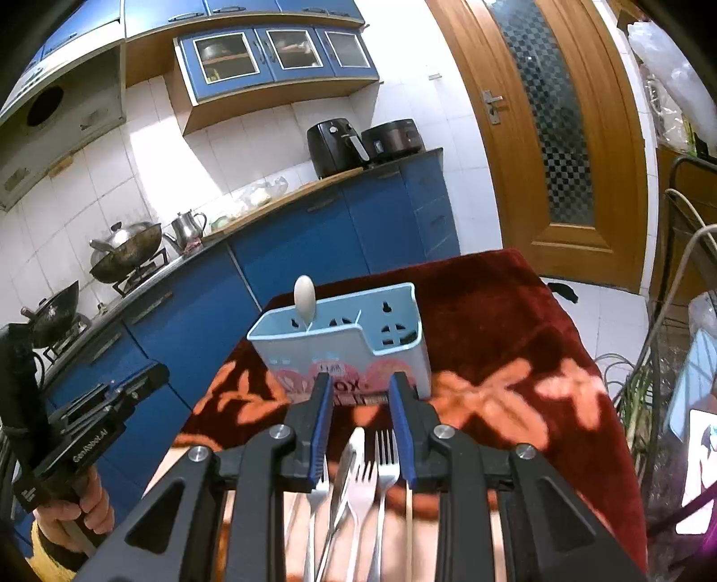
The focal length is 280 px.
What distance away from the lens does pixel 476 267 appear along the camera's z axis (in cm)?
46.3

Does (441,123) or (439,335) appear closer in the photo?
(439,335)

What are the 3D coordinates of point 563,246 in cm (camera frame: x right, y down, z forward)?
(104.8, -33.1, 109.8)

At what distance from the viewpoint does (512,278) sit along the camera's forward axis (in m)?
0.385

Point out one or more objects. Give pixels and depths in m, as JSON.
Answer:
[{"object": "thin chopstick", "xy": [408, 505], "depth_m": 0.183}, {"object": "blue caddy", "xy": [341, 353], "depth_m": 0.267}, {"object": "knife", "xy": [347, 461], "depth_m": 0.238}]

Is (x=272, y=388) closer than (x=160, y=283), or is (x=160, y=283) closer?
(x=272, y=388)

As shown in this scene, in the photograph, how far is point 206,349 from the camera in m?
0.719

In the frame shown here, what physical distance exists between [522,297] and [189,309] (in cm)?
77.8

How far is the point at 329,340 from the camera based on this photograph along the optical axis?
261mm

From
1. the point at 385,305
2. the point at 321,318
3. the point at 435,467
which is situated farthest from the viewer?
the point at 321,318

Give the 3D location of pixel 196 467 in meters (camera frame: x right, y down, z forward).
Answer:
(-0.046, 0.045, 0.059)

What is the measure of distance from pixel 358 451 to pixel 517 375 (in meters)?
0.193

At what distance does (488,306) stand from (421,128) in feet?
4.569

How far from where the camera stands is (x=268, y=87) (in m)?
0.821

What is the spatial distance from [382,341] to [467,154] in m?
1.365

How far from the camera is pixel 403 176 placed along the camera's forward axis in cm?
116.0

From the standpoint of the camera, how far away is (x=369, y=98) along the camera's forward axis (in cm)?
133.0

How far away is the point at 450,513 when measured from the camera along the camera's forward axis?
0.158ft
